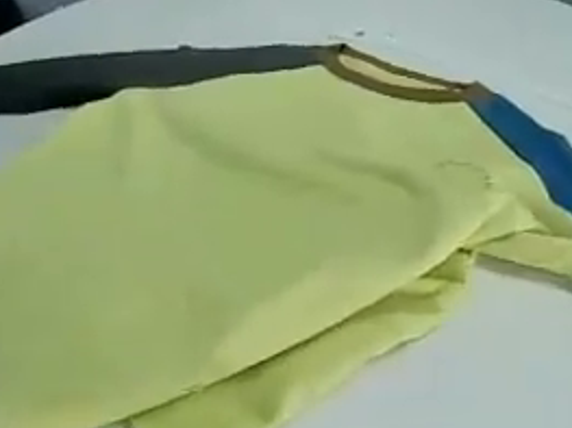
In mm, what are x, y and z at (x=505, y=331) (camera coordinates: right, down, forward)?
(93, 46, 172)

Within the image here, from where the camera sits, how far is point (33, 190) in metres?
0.231

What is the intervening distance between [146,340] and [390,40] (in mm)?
381

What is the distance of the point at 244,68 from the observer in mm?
353

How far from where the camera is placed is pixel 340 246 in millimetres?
192

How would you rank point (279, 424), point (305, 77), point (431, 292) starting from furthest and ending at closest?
1. point (305, 77)
2. point (431, 292)
3. point (279, 424)

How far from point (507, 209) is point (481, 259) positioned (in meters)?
0.026

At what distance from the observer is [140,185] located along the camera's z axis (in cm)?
23.3

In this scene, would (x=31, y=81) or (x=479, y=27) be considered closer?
(x=31, y=81)

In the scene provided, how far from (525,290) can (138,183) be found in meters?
0.200

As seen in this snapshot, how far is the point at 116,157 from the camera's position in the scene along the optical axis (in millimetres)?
254

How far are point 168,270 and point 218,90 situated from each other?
0.577ft

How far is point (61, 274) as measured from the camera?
0.598 feet

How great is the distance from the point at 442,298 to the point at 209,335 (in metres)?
0.094

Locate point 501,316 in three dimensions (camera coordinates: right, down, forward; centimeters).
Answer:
(9.3, 4.1, 17.8)

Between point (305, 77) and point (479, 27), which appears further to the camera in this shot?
point (479, 27)

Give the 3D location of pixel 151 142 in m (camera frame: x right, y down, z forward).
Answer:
(-0.080, -0.044, 0.265)

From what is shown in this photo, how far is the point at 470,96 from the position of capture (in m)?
0.322

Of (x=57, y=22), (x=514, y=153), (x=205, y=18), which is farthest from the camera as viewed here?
(x=57, y=22)

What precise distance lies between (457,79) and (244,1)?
31.0 centimetres

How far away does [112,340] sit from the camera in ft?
0.519

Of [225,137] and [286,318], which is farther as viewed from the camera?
[225,137]

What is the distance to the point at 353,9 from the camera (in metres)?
0.517
